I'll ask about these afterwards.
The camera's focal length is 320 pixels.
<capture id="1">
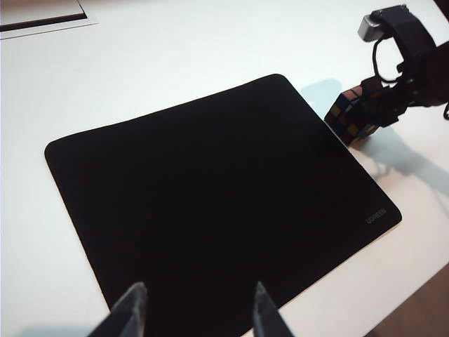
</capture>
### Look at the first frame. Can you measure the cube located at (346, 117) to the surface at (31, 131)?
40.9 centimetres

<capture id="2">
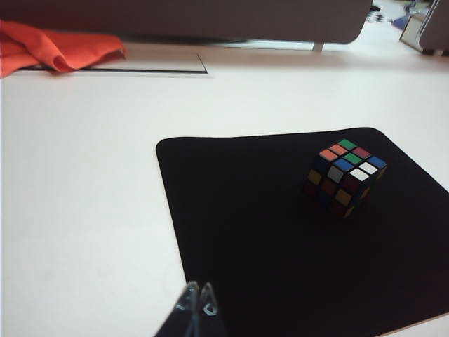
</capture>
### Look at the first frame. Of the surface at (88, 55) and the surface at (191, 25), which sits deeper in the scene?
the surface at (191, 25)

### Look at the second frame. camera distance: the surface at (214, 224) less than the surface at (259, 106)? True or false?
true

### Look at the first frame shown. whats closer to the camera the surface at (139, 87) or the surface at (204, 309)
the surface at (204, 309)

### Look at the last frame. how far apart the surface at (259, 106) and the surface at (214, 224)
27.7 centimetres

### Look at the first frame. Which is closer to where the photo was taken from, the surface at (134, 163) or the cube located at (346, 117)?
the surface at (134, 163)

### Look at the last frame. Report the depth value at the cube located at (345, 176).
33.2 centimetres

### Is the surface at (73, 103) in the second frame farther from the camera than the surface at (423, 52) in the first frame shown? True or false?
true

